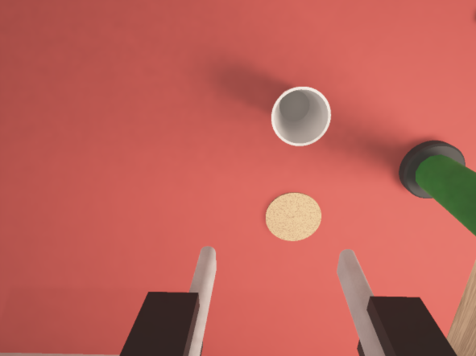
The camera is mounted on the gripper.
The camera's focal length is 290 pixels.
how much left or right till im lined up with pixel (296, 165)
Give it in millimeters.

51 millimeters right.

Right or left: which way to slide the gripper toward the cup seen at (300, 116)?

Right for the cup seen at (300, 116).

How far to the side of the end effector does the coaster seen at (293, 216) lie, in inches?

It's 2.0 inches right.

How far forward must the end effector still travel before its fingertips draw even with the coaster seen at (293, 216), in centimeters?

Roughly 31.6 centimeters.

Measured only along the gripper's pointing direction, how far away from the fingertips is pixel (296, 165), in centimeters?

Around 32.2 centimeters to go.

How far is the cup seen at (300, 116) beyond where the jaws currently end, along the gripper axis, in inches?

About 12.6 inches, forward only.

